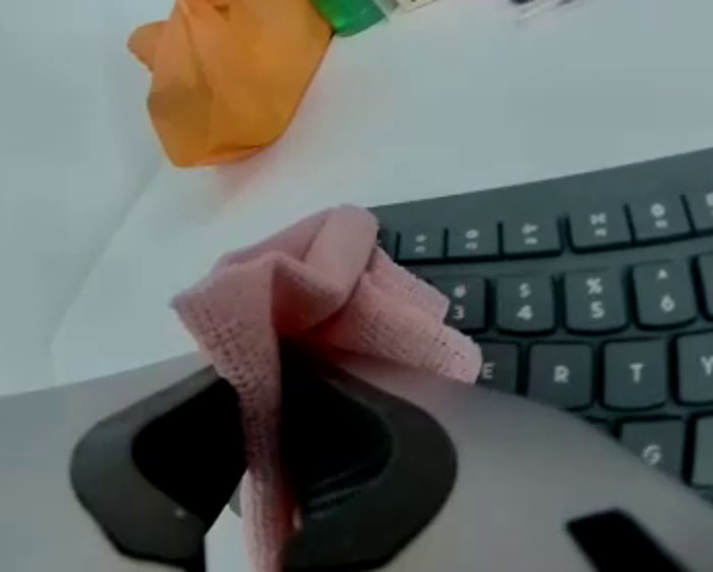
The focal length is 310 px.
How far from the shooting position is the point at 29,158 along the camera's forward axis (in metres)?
0.281

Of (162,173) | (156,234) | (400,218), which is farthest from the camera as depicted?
(162,173)

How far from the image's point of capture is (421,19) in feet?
0.684

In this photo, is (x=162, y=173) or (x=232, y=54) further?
(x=162, y=173)

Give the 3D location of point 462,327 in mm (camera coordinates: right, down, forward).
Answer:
(31, 13, 98)

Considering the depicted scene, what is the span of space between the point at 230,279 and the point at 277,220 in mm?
130

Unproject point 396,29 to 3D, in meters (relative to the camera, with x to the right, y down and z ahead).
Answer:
(0.050, -0.221, 0.223)

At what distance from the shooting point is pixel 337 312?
10.6 cm

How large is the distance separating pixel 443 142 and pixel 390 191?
1.52 inches

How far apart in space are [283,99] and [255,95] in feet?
0.108

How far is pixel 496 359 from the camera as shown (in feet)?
0.294

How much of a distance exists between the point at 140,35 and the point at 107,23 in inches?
13.02

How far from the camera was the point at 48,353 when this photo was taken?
1.192 feet

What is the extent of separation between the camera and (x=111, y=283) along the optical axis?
1.046ft

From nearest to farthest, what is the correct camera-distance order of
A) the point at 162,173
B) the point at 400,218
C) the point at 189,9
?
the point at 400,218 < the point at 189,9 < the point at 162,173

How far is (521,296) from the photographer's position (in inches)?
3.61

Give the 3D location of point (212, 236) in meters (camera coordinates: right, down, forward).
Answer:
(-0.117, -0.037, 0.234)

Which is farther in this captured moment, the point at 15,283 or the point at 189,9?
the point at 15,283

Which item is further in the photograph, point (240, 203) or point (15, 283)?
point (15, 283)

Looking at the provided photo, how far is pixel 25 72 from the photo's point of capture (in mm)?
227

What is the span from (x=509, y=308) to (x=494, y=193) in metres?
0.040

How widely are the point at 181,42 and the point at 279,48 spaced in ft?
0.299

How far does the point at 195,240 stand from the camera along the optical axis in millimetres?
247
